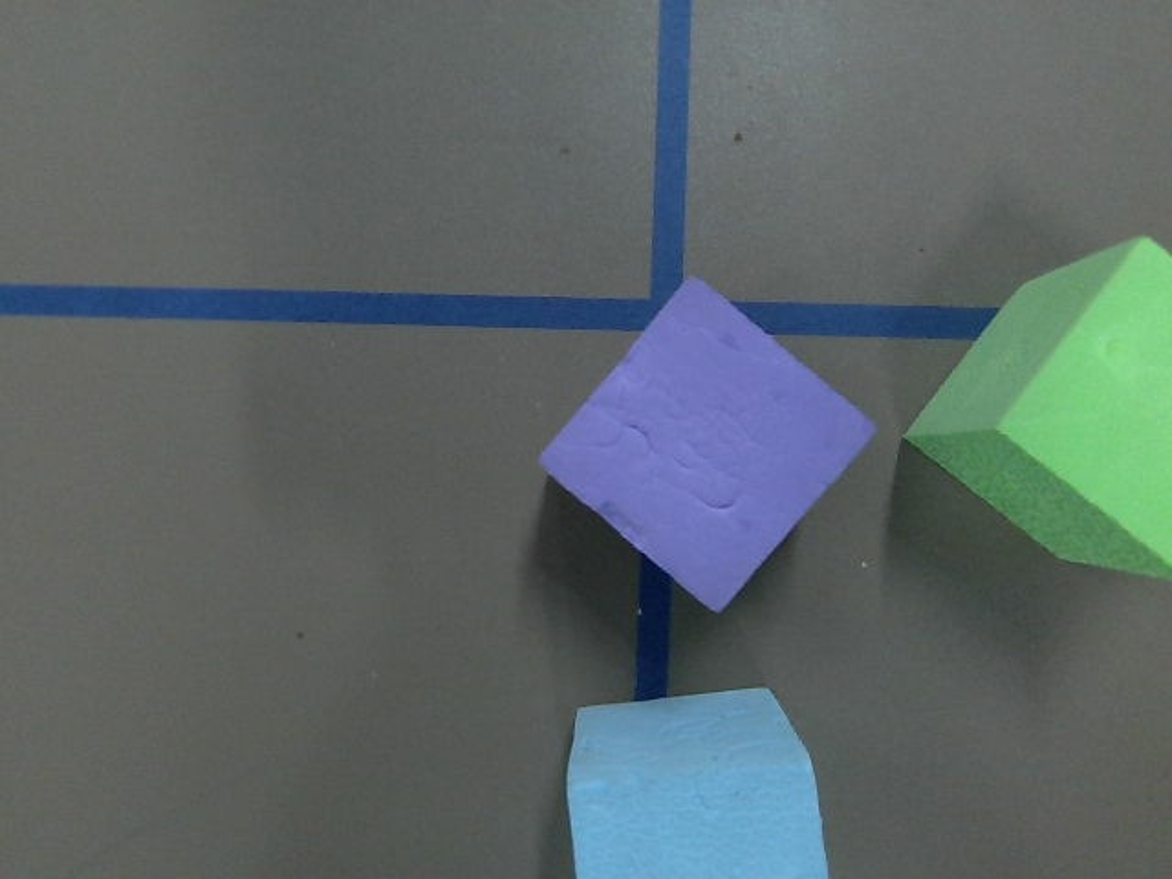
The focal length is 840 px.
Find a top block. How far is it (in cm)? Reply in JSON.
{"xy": [709, 440], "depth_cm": 20.6}
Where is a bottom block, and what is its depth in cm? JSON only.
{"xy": [685, 786], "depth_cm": 19.9}
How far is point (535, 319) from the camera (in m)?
0.267
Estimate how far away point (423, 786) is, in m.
0.263
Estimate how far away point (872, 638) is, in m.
0.261
